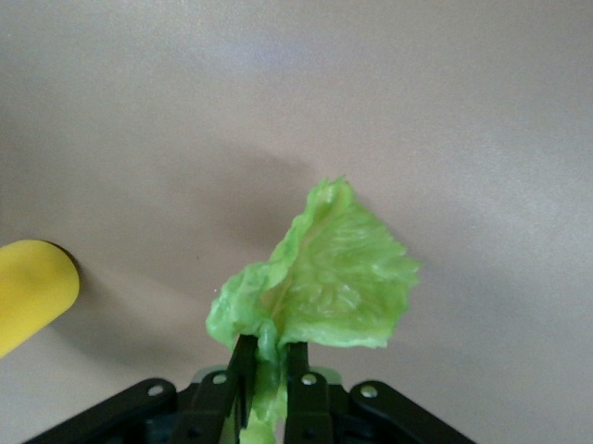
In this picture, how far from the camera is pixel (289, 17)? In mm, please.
Depth: 171 millimetres.
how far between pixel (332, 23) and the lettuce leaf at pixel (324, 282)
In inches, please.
4.9 inches
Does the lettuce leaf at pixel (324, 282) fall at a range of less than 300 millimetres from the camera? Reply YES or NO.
YES
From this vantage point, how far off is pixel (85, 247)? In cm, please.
Roughly 20.6 centimetres from the viewpoint.
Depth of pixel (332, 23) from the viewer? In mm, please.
Roughly 172 millimetres.
